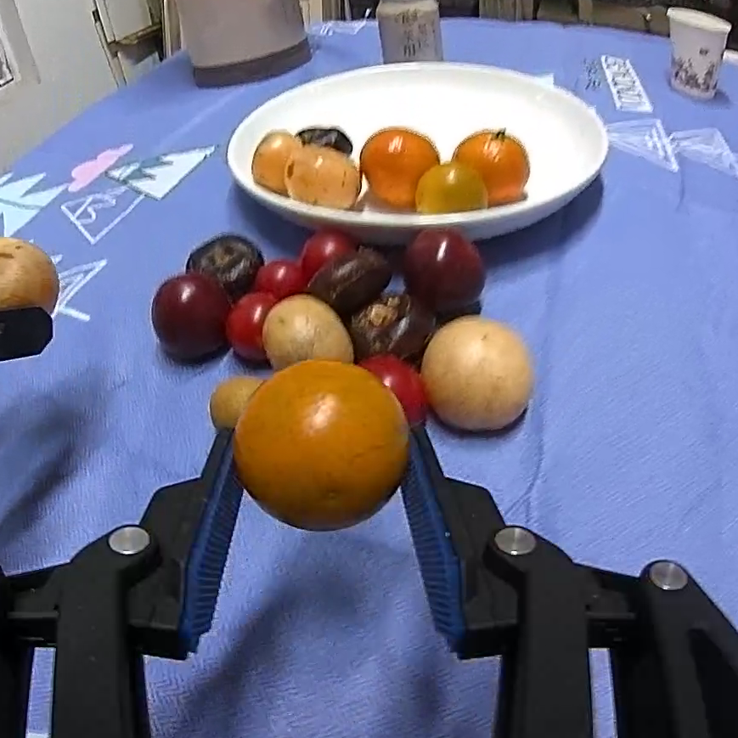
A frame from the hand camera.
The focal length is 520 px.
how wide is the round orange fruit at (322, 442), more than 7 cm?
Options: No | Yes
=> No
Which of the tan fruit at (3, 275) and the round orange fruit at (322, 442) is at the front, depth-wise?
Options: the tan fruit | the round orange fruit
=> the round orange fruit
How far is the tan fruit at (3, 275) located from the round orange fruit at (322, 442)?
Options: 27.8 cm | 13.8 cm
=> 13.8 cm
